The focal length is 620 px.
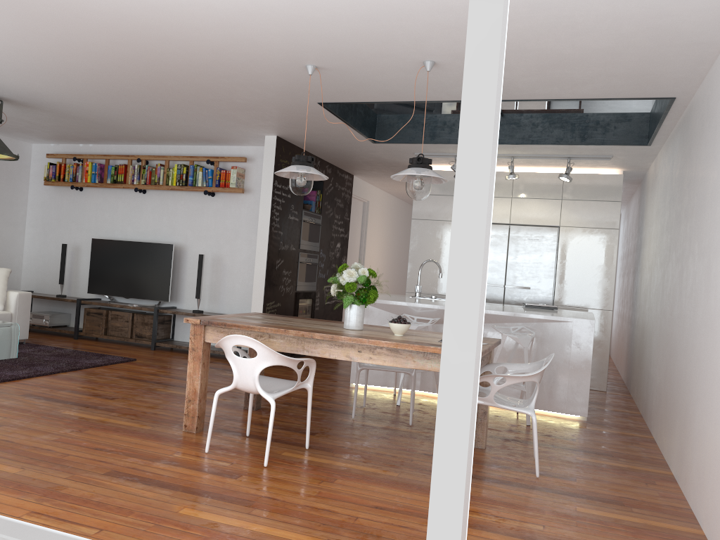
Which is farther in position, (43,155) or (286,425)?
(43,155)

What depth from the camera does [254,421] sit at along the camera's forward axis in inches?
174

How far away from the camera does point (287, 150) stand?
696 cm

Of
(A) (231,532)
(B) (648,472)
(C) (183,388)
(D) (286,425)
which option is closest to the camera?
(A) (231,532)

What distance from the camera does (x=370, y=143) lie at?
265 inches

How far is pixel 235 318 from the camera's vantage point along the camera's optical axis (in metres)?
4.26

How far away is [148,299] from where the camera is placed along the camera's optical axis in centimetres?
760

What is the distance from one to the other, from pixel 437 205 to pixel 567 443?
379 cm

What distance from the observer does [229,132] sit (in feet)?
22.1

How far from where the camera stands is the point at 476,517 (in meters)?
2.95

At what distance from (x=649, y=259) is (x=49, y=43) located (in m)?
5.53

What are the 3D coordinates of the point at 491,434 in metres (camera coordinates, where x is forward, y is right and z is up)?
(4.58, 0.96, -1.21)

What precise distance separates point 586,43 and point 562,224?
3864 mm

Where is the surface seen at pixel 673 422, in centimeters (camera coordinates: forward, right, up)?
(409, 205, -100)

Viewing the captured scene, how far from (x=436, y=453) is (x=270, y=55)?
329 cm

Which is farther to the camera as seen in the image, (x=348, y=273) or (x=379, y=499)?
(x=348, y=273)

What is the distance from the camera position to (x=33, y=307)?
8438 mm

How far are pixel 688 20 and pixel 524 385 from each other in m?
2.95

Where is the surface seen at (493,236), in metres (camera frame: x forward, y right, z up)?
(7.43, 1.60, 0.40)

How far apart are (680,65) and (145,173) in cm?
604

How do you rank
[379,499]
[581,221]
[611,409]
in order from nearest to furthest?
[379,499]
[611,409]
[581,221]

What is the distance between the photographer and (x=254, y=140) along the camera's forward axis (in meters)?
7.05
